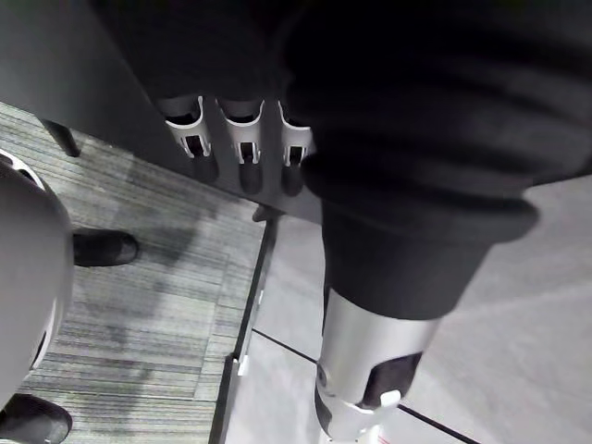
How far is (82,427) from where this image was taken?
525mm

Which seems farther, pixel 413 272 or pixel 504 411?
pixel 504 411

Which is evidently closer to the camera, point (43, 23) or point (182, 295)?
point (43, 23)

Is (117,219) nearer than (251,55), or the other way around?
(251,55)

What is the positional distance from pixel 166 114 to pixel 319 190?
0.247 feet

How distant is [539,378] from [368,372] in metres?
0.202

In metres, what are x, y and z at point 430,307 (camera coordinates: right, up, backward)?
(0.034, -0.021, -0.076)

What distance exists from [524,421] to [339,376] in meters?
0.207

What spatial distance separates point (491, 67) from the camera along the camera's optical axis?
45 mm

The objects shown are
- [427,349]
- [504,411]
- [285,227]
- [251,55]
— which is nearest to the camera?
[251,55]

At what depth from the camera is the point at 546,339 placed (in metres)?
0.210

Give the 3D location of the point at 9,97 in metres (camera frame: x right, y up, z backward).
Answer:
(-0.190, 0.086, -0.176)

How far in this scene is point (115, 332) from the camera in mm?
554

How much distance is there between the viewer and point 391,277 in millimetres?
69

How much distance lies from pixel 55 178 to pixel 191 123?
0.561m

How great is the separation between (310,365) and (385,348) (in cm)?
41.4

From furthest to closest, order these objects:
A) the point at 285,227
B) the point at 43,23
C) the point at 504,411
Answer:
the point at 285,227
the point at 504,411
the point at 43,23

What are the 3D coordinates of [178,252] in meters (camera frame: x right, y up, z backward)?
(-0.277, -0.050, -0.615)

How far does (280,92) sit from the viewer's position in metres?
0.073

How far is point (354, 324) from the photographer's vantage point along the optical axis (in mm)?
81

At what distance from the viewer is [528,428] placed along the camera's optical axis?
203mm

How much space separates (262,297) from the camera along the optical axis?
2.321ft

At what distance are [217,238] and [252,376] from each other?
0.323 meters
